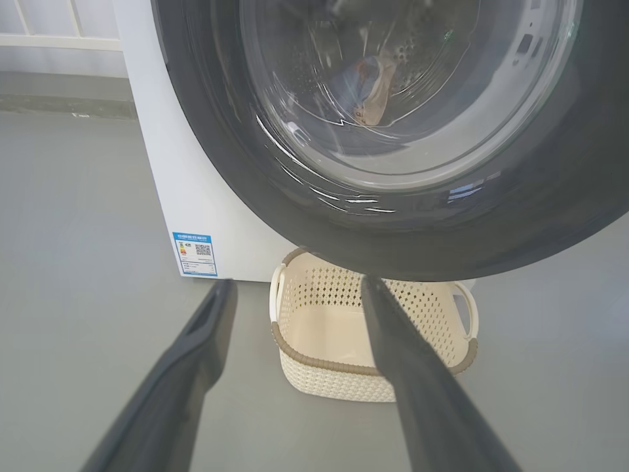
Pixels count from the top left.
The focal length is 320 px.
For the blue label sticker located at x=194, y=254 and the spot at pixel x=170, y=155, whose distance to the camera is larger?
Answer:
The blue label sticker located at x=194, y=254, I'd say.
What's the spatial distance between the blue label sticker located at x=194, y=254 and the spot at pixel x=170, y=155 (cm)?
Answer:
Looks like 19.7 cm.
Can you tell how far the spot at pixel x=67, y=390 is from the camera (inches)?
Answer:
About 17.7 in from the camera.
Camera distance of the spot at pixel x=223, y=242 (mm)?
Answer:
Looks like 550 mm.
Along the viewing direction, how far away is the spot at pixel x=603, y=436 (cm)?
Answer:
Depth: 47.1 cm.
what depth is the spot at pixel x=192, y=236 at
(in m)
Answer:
The camera is 0.543 m from the spot at pixel x=192, y=236.
